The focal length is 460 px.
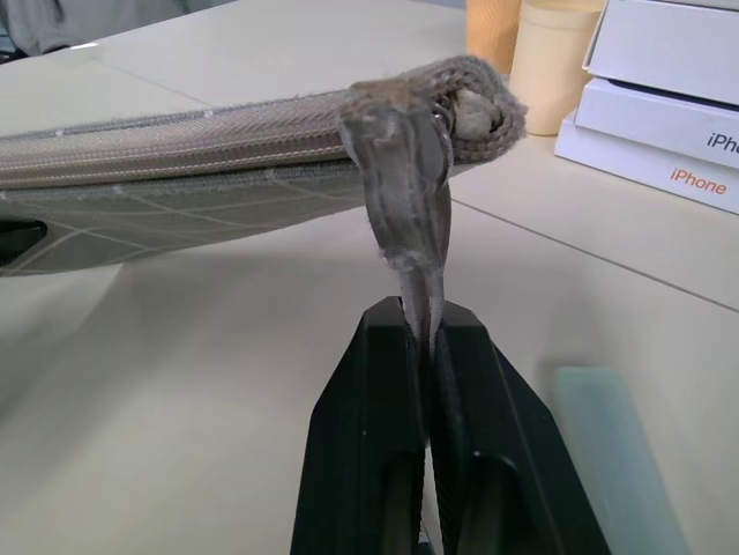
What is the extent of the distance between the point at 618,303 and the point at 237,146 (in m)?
0.206

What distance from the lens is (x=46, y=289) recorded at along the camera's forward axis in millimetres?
236

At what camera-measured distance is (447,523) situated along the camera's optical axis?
0.214ft

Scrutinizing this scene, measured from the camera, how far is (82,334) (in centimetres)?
21.3

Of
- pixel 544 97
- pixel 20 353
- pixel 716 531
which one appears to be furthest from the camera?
pixel 544 97

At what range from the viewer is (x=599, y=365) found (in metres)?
0.190

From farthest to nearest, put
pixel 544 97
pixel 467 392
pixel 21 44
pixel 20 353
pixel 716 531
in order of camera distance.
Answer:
pixel 21 44
pixel 544 97
pixel 20 353
pixel 716 531
pixel 467 392

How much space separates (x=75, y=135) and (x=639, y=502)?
186 mm

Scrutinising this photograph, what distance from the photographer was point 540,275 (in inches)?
9.17

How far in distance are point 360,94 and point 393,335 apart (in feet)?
0.119

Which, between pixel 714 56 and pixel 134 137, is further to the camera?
pixel 714 56

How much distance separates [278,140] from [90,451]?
16.1cm

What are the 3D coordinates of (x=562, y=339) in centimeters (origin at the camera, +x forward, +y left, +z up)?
(20.2, -8.8, -2.8)

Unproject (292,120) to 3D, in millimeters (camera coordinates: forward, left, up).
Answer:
(69, 11, 24)

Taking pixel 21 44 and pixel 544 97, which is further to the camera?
pixel 21 44

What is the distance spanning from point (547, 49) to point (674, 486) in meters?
0.267

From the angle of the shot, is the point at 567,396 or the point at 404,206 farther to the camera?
the point at 567,396

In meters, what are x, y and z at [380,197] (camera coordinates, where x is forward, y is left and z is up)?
(0.065, -0.002, 0.011)

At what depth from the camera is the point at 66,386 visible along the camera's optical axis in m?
0.193

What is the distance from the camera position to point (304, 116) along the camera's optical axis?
6.9 cm

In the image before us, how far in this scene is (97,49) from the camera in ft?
1.723

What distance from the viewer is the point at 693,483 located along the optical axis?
0.153m

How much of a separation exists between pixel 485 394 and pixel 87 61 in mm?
591
